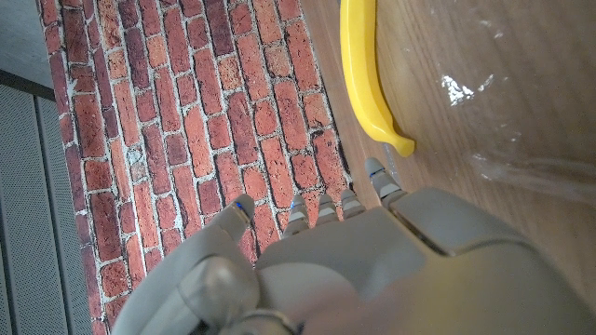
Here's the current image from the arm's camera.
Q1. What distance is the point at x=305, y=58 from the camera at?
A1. 0.570 m

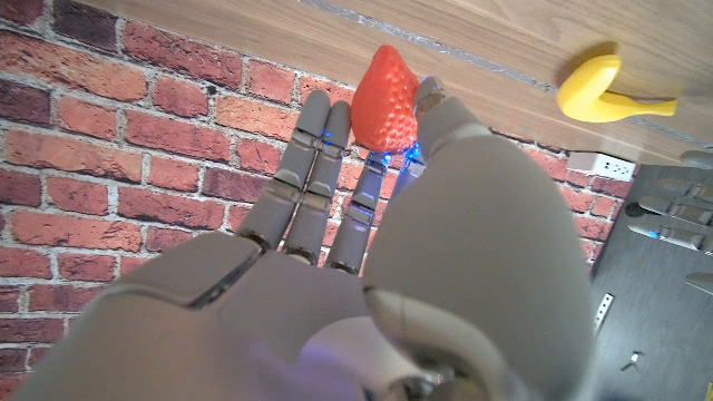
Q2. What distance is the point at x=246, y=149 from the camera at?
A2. 0.507 m

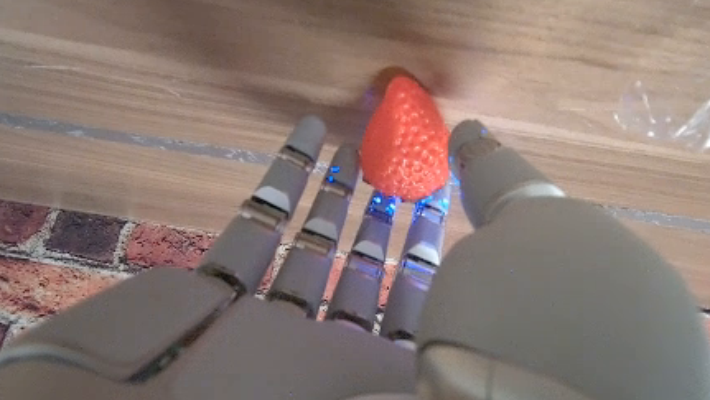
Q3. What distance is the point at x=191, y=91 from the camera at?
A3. 0.187 m

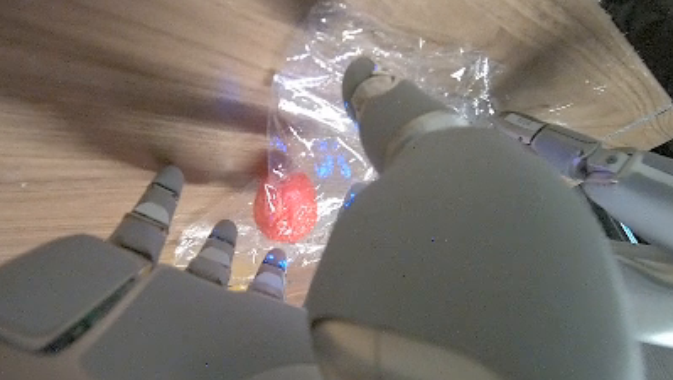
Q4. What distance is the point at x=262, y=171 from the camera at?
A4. 0.232 m

